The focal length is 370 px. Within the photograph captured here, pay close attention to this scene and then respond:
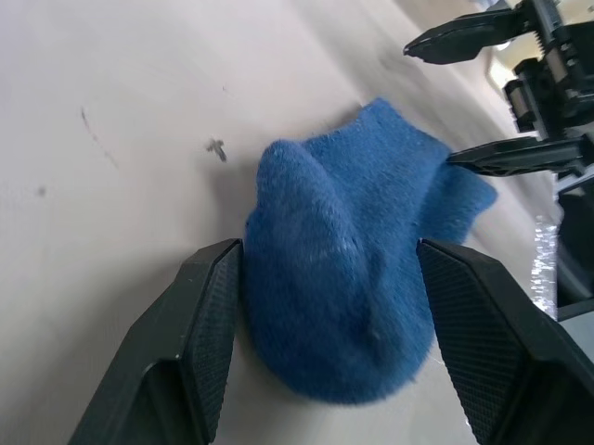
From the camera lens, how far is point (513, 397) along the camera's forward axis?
6.1 cm

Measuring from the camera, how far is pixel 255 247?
0.333ft

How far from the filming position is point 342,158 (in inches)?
5.52

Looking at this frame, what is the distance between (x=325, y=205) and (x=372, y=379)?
1.82 inches

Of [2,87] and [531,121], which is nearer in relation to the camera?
[2,87]

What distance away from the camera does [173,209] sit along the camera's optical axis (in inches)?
3.83

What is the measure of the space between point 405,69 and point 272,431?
23.1 centimetres

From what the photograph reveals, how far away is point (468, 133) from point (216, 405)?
248mm

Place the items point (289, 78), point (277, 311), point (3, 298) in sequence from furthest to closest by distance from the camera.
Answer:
point (289, 78), point (277, 311), point (3, 298)

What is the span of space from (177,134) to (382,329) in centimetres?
8.1

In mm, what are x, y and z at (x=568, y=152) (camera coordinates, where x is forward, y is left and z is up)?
(189, -142, 37)

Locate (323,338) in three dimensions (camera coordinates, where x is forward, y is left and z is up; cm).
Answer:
(9.0, -0.6, -2.8)

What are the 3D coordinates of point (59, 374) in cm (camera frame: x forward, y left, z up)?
(6.8, 4.5, -2.9)

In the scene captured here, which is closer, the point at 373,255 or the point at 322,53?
the point at 373,255

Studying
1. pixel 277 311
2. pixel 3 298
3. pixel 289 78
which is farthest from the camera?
pixel 289 78

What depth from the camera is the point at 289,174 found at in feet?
0.349

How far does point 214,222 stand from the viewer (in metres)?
0.102

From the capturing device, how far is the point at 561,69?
7.31 inches

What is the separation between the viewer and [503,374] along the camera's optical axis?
6.3 cm

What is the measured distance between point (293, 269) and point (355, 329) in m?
0.022

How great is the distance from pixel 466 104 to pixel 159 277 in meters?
0.273

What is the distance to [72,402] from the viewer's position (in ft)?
0.221

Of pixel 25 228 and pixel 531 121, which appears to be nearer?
pixel 25 228
